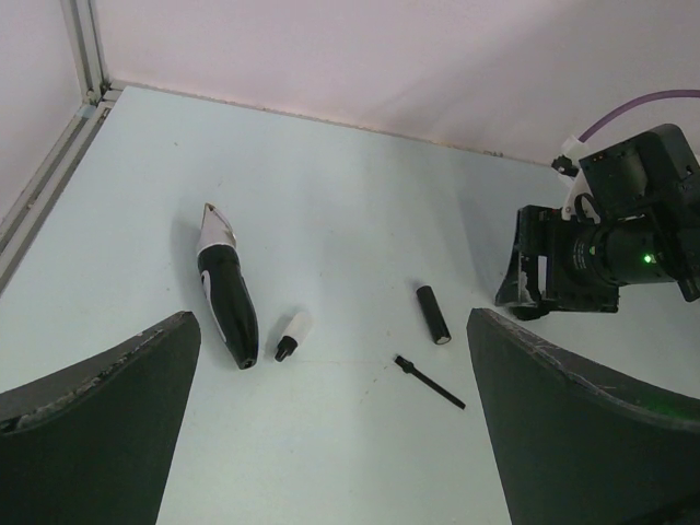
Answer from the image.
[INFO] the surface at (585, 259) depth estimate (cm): 43
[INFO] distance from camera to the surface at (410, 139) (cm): 73
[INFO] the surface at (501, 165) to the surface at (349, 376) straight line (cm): 46
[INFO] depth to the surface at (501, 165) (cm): 74
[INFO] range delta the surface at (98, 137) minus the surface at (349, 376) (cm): 13
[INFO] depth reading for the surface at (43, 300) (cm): 43
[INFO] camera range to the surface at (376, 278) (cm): 54
